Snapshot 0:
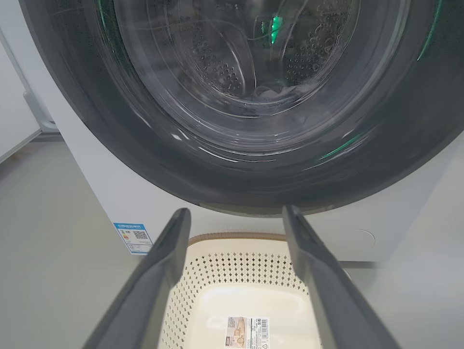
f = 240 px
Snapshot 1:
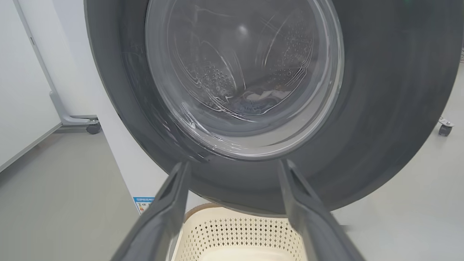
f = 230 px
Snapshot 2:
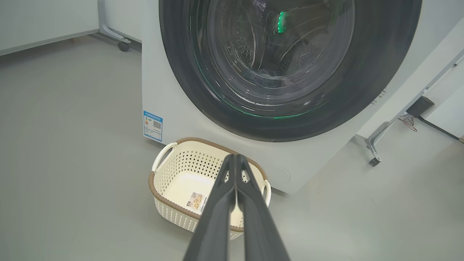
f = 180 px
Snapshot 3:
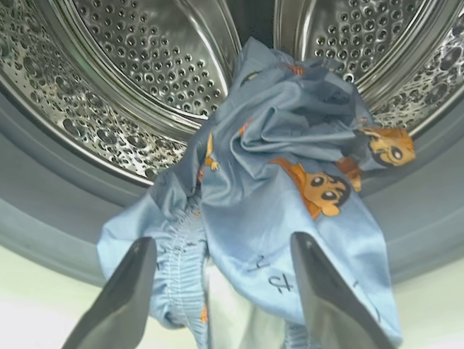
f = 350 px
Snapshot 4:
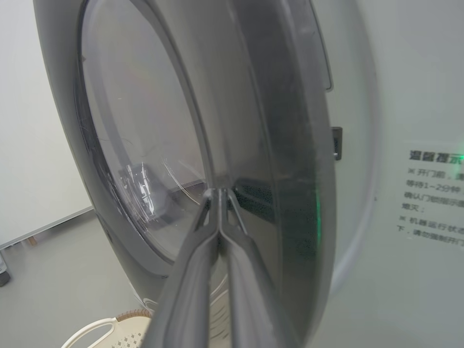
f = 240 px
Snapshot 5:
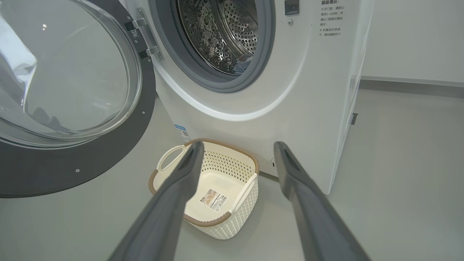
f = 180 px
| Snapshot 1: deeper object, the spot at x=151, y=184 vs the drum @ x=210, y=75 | The spot at x=151, y=184. |
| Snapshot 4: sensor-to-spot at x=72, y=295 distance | 26.0 inches. |
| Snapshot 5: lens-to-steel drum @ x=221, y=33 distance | 28.5 inches. |
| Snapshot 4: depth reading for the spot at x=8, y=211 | 37.5 inches. |
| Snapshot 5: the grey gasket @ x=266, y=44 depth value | 13.0 inches. |
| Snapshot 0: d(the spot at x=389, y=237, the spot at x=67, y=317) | 26.3 inches. |
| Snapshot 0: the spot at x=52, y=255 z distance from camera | 22.8 inches. |
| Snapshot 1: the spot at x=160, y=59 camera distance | 16.4 inches. |
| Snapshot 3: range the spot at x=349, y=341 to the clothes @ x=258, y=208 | 4.2 inches. |
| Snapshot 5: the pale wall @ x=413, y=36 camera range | 24.6 inches. |
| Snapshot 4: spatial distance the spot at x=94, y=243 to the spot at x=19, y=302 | 12.6 inches. |
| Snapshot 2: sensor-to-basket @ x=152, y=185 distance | 15.6 inches. |
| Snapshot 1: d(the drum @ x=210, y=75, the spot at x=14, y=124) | 36.4 inches. |
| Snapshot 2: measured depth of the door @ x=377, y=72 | 13.2 inches. |
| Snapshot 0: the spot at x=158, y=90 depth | 13.1 inches. |
